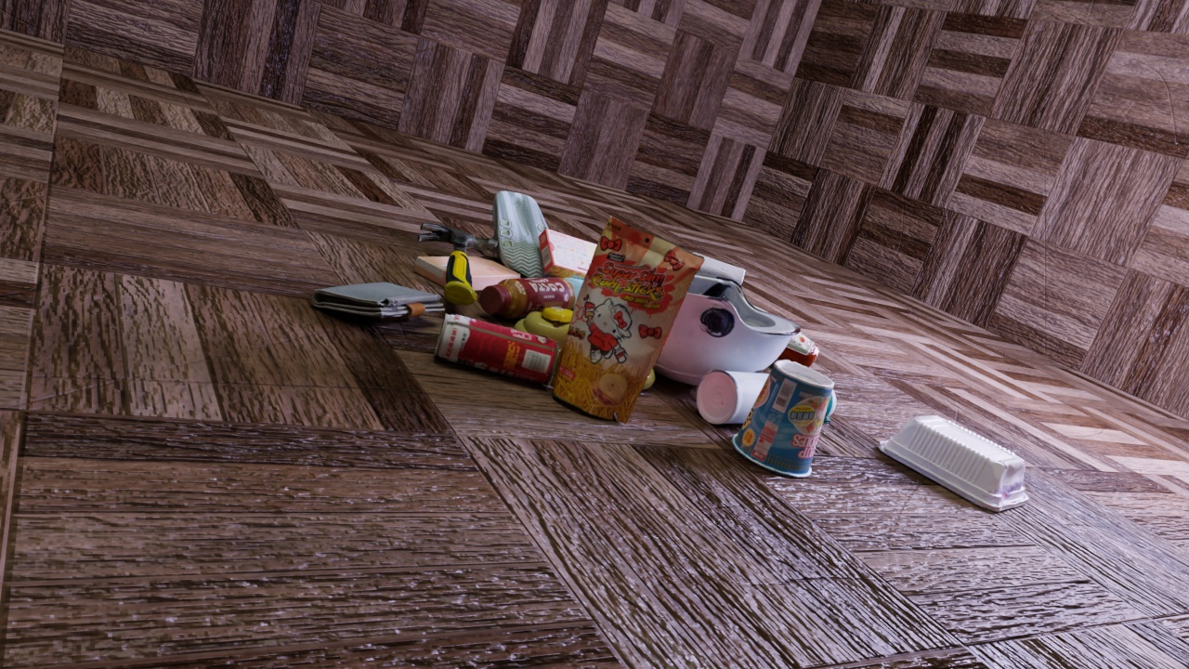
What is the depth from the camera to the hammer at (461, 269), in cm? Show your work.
Edge pixels: (420, 225), (495, 249)
Actual size across the line of sight ≈ 11.4 cm
Size in pixels = √((495 - 420)² + (249 - 225)²) = 79 px
Focal length ≈ 850 px
Distance from the camera = focal length × actual size / size in pixels = 850 × 11.4 / 79 = 122.7 cm
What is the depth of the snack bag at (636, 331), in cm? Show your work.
Edge pixels: (656, 236), (576, 409)
Actual size across the line of sight ≈ 21.1 cm
Size in pixels = √((656 - 576)² + (409 - 236)²) = 191 px
Distance from the camera = focal length × actual size / size in pixels = 850 × 21.1 / 191 = 93.9 cm
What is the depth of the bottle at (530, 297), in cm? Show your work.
Edge pixels: (478, 301), (578, 293)
Actual size across the line of sight ≈ 14.4 cm
Size in pixels = √((578 - 478)² + (301 - 293)²) = 100 px
Distance from the camera = focal length × actual size / size in pixels = 850 × 14.4 / 100 = 122.4 cm
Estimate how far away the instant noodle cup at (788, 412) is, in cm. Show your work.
Edge pixels: (808, 367), (765, 468)
Actual size across the line of sight ≈ 12.6 cm
Size in pixels = √((808 - 765)² + (468 - 367)²) = 110 px
Distance from the camera = focal length × actual size / size in pixels = 850 × 12.6 / 110 = 97.4 cm
